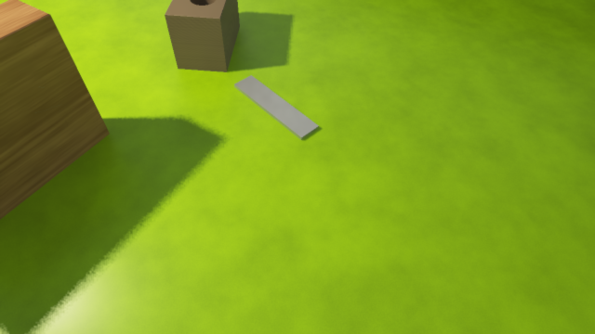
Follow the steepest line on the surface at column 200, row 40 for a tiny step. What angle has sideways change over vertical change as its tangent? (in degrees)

0°.

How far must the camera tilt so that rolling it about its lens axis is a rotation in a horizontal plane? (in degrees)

39°.

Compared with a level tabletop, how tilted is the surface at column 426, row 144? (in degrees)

0°.

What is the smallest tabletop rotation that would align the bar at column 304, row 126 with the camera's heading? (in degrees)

47°.

